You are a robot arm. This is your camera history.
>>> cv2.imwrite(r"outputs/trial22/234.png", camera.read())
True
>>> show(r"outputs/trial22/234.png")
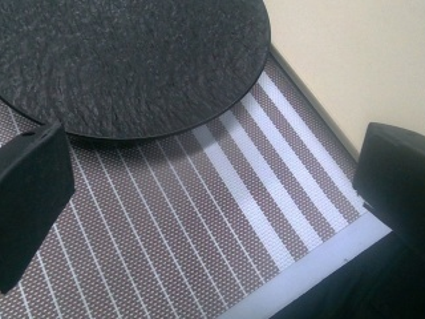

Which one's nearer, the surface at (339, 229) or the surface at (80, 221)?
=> The surface at (80, 221)
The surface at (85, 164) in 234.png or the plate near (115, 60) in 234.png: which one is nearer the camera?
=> The surface at (85, 164) in 234.png
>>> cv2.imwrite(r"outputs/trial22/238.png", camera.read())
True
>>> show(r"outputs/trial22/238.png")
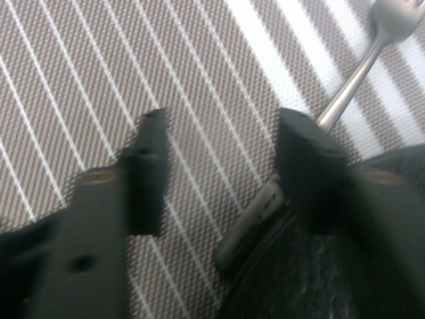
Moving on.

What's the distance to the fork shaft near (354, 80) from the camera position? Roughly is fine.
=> About 13 cm
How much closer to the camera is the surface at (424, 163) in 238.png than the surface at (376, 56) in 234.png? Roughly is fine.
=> 15 cm
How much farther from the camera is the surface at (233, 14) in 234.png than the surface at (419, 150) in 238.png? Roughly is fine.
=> 12 cm
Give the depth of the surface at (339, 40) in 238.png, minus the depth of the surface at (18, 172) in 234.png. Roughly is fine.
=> 7 cm
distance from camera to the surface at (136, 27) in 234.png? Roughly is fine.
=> About 22 cm
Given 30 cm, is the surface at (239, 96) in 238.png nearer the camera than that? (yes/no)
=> Yes
